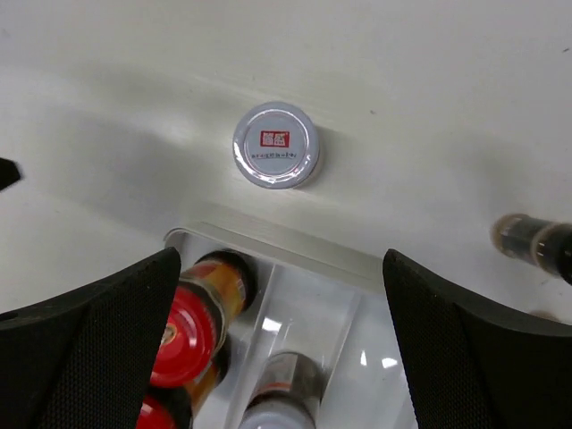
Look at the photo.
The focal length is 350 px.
open gripper how much for the white-lidded jar at pixel x=274, y=140 (inches)? Number only. -> 2.4
How far does the white tray at pixel x=310, y=313 lie from the point of view of this shot (inches)? Number only. -> 13.5
